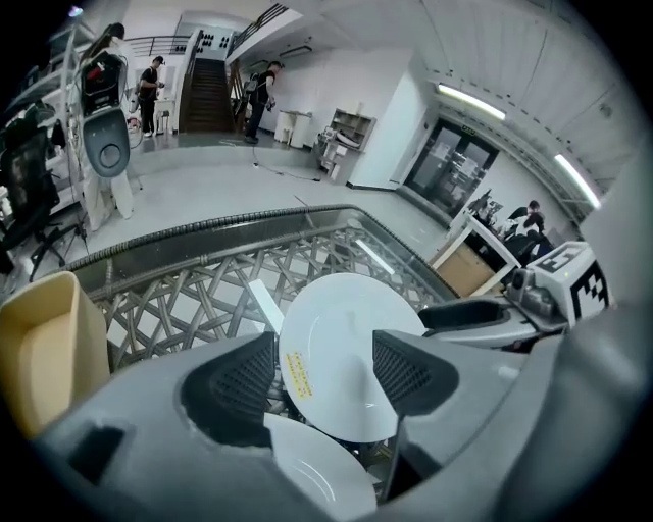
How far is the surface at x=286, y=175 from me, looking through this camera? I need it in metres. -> Around 2.24 metres.
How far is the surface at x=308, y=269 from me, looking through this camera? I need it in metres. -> Around 0.19 metres.
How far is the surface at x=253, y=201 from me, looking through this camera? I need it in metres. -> Around 1.46 metres.
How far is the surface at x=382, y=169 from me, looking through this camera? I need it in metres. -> Around 3.12 metres.
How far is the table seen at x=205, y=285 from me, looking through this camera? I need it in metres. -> Around 0.13 metres.
